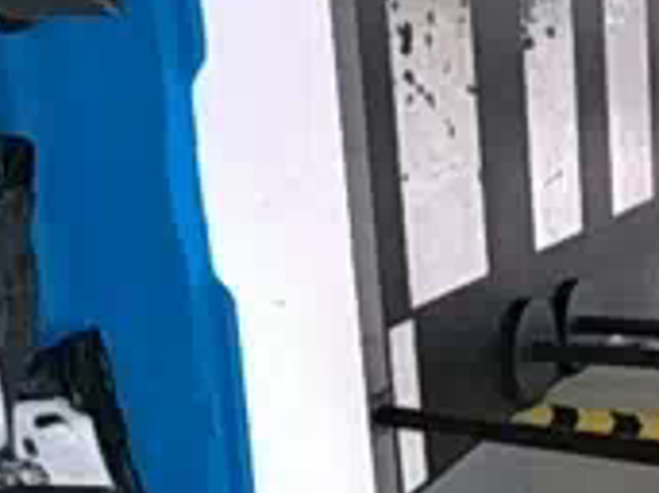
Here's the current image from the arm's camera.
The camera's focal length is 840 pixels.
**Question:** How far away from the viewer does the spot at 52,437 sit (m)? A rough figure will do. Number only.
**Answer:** 0.30

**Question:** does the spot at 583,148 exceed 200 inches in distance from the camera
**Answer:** No

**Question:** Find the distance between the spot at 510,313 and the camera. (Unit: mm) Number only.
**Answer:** 2421

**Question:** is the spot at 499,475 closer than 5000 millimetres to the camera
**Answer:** Yes

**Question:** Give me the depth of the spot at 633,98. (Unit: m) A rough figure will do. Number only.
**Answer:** 3.30

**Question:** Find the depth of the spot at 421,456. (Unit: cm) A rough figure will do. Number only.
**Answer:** 200

